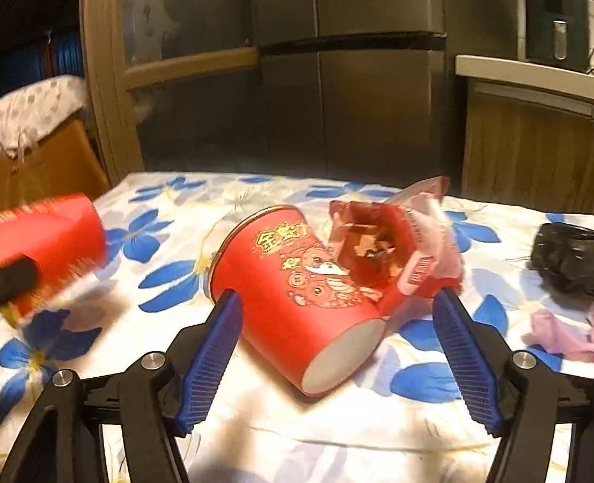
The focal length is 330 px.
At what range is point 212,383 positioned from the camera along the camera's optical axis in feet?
0.277

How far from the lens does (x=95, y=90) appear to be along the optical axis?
0.822 metres

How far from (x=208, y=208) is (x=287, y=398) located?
25.1cm

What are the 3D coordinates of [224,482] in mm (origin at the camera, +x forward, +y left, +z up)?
(120, 37, -110)

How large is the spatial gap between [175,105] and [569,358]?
46.96 inches

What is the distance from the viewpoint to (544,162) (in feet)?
1.907

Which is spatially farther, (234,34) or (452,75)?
(234,34)

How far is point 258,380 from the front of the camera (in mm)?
170

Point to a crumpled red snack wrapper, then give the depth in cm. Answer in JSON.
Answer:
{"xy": [386, 248], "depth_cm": 18.7}

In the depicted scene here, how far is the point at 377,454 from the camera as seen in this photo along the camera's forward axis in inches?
4.92

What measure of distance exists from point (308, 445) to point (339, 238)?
0.123m

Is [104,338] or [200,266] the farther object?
[200,266]

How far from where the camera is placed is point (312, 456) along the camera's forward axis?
0.426 ft

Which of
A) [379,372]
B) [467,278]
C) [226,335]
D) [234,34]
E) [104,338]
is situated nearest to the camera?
[226,335]

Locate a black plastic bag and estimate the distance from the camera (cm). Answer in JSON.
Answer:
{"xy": [584, 258], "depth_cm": 16.4}

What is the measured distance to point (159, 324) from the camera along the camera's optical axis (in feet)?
0.692

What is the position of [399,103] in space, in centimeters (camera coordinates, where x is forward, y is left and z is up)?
(69.9, -23.5, 32.0)

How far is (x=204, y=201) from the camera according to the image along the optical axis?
1.242 feet

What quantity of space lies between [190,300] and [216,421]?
10.0cm
